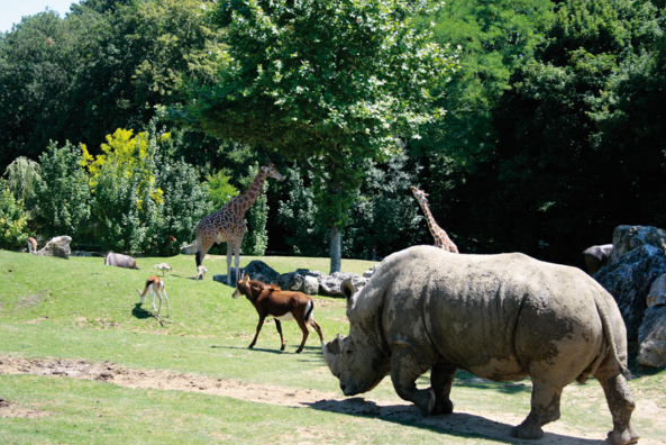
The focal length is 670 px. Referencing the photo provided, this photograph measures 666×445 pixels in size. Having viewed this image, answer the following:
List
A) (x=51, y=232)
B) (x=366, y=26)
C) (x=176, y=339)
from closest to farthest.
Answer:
(x=176, y=339), (x=366, y=26), (x=51, y=232)

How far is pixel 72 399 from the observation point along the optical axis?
964 cm

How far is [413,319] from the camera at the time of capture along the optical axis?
1005cm

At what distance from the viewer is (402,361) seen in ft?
32.9

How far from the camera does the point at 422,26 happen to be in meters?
40.5

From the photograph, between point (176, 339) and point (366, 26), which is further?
point (366, 26)

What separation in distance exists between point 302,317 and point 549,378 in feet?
26.8

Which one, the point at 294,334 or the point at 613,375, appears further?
the point at 294,334

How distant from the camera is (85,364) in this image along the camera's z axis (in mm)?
12910

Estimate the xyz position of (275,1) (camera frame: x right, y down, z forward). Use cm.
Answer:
(-241, -928, 2841)

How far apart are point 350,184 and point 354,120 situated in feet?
12.5

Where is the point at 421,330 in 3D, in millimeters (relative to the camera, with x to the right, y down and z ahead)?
(1316, 1608, 10006)

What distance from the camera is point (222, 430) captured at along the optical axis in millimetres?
8516

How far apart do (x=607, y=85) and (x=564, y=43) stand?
511 centimetres

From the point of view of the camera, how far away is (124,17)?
5392 centimetres

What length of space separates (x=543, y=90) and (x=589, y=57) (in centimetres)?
275

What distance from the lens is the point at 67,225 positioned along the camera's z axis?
36.7 metres

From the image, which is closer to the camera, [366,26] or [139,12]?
[366,26]

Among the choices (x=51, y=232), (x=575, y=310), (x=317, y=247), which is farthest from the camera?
(x=317, y=247)

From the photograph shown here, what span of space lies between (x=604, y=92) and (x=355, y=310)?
25894mm

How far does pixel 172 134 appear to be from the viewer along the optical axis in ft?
163

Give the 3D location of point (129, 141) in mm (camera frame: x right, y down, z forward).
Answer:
(-13658, -5469, 45290)

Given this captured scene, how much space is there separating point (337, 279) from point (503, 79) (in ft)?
65.5
